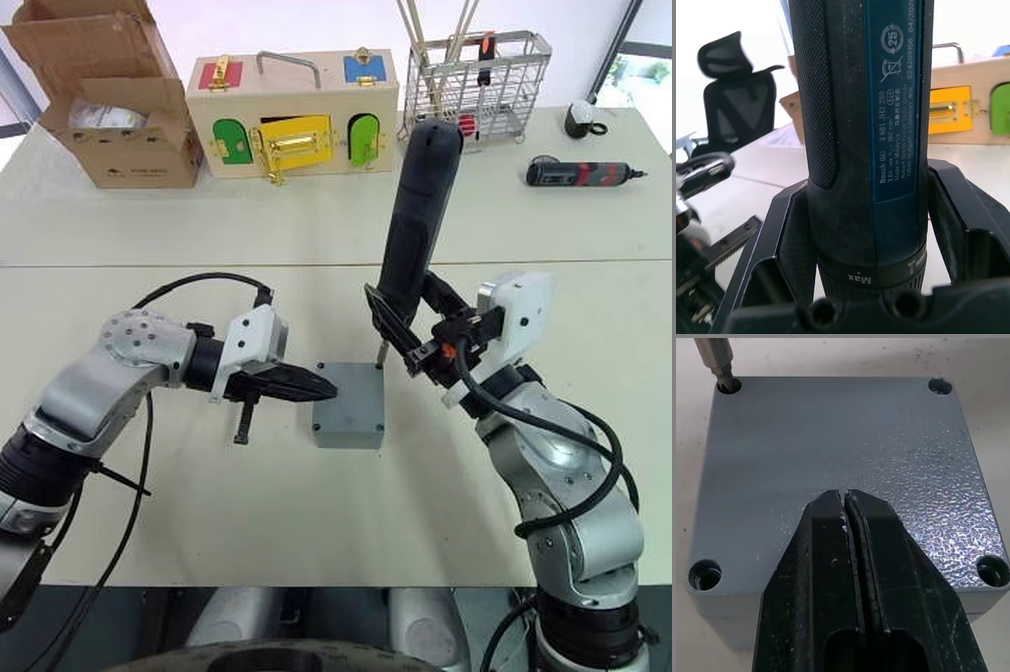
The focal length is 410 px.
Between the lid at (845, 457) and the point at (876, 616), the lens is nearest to the point at (876, 616).
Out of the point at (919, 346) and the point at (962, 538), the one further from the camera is the point at (919, 346).
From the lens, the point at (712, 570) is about 9.6 cm away.
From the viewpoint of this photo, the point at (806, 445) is 11.4 cm away.
